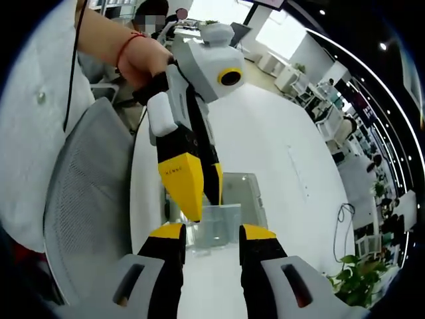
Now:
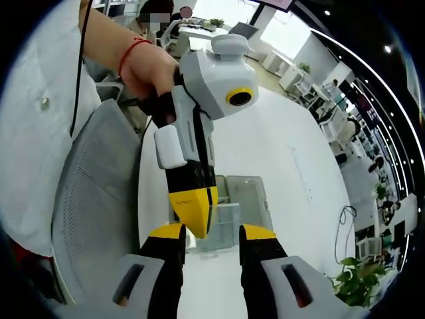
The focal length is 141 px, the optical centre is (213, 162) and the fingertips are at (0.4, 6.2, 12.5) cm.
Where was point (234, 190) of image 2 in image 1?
[226, 187]
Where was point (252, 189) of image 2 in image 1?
[246, 187]
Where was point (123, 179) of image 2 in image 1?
[116, 179]
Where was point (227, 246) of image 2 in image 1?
[222, 244]
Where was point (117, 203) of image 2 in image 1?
[110, 202]
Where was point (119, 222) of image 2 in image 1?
[111, 221]
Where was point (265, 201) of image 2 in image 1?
[259, 198]
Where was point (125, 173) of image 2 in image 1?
[118, 172]
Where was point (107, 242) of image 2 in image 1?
[99, 240]
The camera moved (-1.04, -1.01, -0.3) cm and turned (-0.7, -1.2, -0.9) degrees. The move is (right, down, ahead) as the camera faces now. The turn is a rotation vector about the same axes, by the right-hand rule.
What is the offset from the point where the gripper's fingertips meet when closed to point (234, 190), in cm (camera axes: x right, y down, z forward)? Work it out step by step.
In image 1: (226, 187)
Lens distortion: small
Without the rotation = (226, 187) rotated by (0.7, 1.2, 0.9) degrees = (229, 186)
Parallax in x = 229 − 234 = -5 px, too small to triangulate
Depth by eye ≈ 32.7 cm
Right of the camera ≈ 5.0 cm
Down from the camera ≈ 6.7 cm
From the fingertips = (right, down, depth) − fingertips = (5.0, 6.7, 32.7) − (0.4, 6.2, 12.5) = (4.6, 0.5, 20.2) cm
If I closed now, would that point be between the fingertips? no
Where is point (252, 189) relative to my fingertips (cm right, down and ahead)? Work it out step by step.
In image 1: (246, 187)
Lens distortion: small
Without the rotation = (246, 187) rotated by (0.7, 1.2, 0.9) degrees = (249, 186)
Parallax in x = 249 − 252 = -3 px, too small to triangulate
Depth by eye ≈ 34.8 cm
Right of the camera ≈ 10.2 cm
Down from the camera ≈ 7.0 cm
From the fingertips = (right, down, depth) − fingertips = (10.2, 7.0, 34.8) − (0.4, 6.2, 12.5) = (9.8, 0.8, 22.3) cm
If I closed now, would that point be between the fingertips? no
